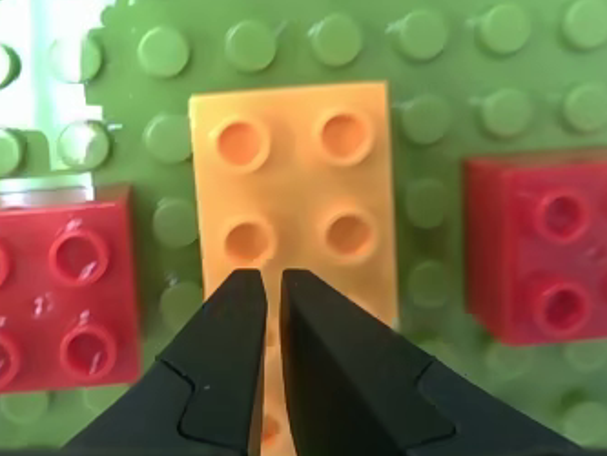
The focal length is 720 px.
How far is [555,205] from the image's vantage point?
134 millimetres

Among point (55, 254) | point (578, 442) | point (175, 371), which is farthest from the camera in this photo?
point (578, 442)

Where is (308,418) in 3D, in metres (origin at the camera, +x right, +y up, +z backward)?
(0.000, -0.023, -0.089)

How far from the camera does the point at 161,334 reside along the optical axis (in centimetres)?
14.6

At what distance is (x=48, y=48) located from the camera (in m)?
0.130

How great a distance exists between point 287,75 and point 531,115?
4.9 centimetres

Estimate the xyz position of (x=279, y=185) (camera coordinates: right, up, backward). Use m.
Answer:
(-0.004, 0.007, -0.120)

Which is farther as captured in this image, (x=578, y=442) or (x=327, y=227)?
(x=578, y=442)

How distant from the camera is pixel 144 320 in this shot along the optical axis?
145 millimetres

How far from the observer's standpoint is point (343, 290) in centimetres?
12.5

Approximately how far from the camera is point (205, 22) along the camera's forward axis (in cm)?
13.3

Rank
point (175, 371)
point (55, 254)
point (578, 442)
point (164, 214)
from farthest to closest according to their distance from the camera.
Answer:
point (578, 442) > point (164, 214) > point (55, 254) > point (175, 371)

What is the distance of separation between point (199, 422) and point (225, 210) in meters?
0.061

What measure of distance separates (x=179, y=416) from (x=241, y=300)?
31 mm

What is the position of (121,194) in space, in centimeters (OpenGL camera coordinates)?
(-3.3, 0.6, -12.8)

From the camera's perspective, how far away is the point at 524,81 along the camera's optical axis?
0.477 feet

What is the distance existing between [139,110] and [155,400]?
0.082 m

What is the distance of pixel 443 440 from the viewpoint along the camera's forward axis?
6.2cm

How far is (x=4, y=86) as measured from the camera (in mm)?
130

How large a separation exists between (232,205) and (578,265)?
6.5 centimetres

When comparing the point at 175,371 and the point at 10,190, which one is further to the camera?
the point at 10,190

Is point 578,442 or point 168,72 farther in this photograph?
point 578,442

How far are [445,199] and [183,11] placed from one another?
6.4cm
